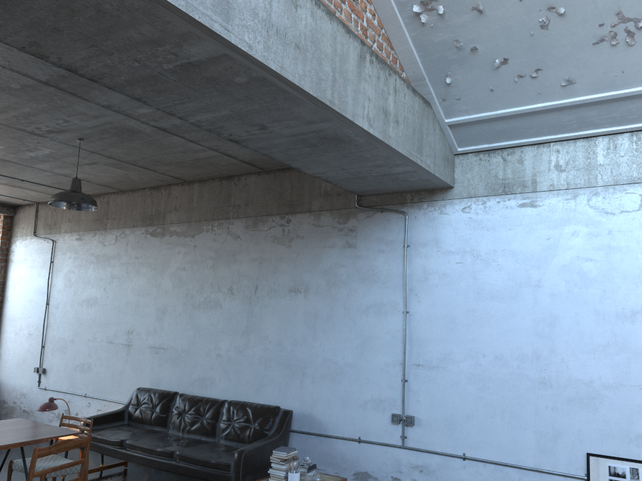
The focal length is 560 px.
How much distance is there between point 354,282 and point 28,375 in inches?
249

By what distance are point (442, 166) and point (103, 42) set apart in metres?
3.45

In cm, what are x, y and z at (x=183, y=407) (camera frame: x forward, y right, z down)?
(679, -168, 204)

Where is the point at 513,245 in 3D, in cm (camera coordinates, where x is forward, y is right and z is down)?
(532, 184, 5)

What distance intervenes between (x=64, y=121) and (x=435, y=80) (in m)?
3.64

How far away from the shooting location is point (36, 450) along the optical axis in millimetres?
4234

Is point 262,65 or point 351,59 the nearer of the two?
point 262,65

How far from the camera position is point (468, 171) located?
18.6ft

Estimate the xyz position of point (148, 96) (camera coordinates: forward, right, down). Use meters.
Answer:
(3.61, -1.12, -0.94)

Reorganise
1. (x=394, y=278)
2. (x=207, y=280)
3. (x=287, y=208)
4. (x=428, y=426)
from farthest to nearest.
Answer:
(x=207, y=280)
(x=287, y=208)
(x=394, y=278)
(x=428, y=426)

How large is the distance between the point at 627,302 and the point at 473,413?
1.71 m

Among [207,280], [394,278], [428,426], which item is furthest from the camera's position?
[207,280]

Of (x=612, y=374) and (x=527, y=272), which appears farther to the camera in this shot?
(x=527, y=272)

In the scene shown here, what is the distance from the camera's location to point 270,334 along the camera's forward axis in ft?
22.0

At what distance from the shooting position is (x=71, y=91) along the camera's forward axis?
4781 millimetres

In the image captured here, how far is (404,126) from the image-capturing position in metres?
4.69

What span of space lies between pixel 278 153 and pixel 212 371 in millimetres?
3536

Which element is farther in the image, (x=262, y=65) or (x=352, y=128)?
(x=352, y=128)

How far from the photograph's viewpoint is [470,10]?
14.3ft

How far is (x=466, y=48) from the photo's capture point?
4662mm

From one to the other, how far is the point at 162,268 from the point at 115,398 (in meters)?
2.03

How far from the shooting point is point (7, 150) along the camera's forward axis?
666 centimetres

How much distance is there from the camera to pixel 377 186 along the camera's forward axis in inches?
229
